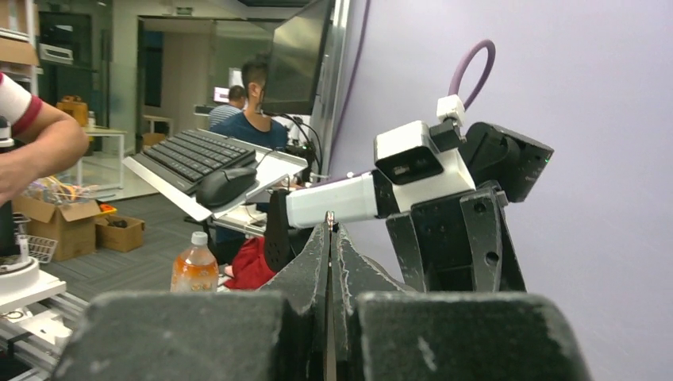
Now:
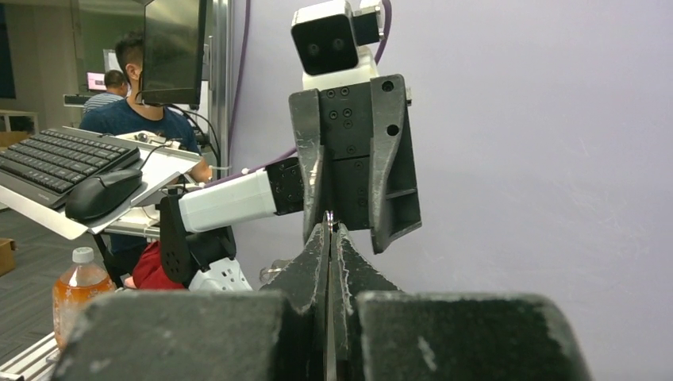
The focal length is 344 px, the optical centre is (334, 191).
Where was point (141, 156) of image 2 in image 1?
[256, 158]
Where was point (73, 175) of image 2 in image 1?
[203, 168]
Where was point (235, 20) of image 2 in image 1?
[350, 41]
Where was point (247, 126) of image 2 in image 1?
[349, 139]
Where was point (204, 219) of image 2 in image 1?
[307, 216]
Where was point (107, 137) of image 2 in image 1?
[231, 140]
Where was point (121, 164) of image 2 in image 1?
[241, 163]
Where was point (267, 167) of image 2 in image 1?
[373, 172]
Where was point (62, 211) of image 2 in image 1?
[193, 197]
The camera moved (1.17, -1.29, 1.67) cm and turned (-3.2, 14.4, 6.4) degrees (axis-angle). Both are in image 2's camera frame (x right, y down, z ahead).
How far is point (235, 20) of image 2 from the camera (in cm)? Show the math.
Match in image 1: (350, 41)
Lens distortion: small
With the camera's turn undone = (350, 41) rotated by (3.2, -14.4, -6.4) degrees = (243, 17)
Parallax in x = 243 - 235 = 8 px, too small to triangulate
Depth by eye ~ 65.1 cm
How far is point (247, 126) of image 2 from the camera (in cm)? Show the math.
Match in image 1: (349, 139)
Lens distortion: small
With the camera's turn undone = (349, 139) rotated by (3.2, -14.4, -6.4) degrees = (254, 121)
Parallax in x = 254 - 247 = 7 px, too small to triangulate
Depth by eye ~ 69.3 cm
